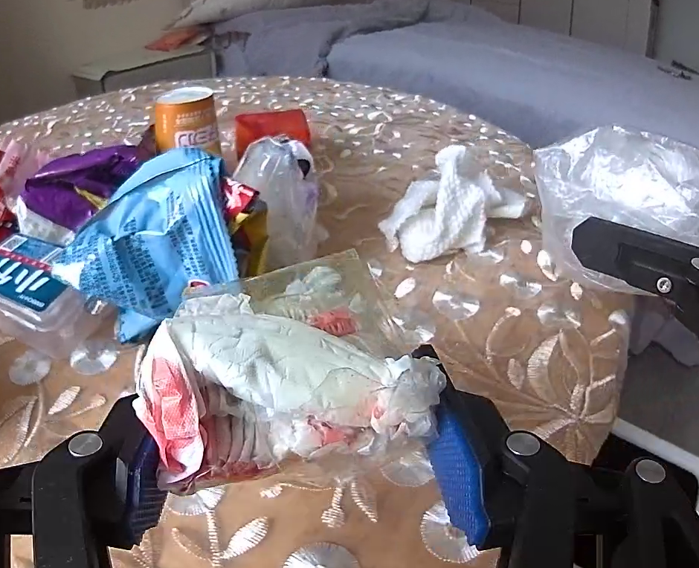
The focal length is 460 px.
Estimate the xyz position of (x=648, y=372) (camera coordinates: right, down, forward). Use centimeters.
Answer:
(68.6, 21.2, 87.4)

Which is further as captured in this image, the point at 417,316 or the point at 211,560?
the point at 417,316

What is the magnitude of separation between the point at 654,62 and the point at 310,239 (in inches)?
90.96

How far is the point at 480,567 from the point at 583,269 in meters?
0.111

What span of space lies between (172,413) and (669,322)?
1.060 meters

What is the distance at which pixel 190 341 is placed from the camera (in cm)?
8.3

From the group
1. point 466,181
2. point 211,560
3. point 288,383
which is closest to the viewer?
point 288,383

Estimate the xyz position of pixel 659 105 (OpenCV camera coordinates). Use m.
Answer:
(0.809, -0.428, 0.910)

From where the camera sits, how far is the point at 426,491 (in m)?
0.149

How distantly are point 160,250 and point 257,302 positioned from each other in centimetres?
9.0

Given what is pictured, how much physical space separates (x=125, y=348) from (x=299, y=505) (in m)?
0.116

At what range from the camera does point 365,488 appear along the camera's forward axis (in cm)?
15.1

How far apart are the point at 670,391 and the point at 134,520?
1.101m

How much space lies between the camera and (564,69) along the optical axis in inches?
42.99

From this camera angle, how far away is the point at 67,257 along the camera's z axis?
16.0 cm

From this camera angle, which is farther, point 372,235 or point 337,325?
point 372,235

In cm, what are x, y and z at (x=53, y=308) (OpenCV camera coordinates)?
(-13.4, 1.4, 17.9)

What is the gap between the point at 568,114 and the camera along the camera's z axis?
849 mm

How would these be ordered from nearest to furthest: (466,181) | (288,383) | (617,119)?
(288,383) < (466,181) < (617,119)

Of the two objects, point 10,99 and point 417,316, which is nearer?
point 417,316

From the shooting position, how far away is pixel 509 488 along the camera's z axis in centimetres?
7.3

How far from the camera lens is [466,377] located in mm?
194

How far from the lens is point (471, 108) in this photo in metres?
0.996
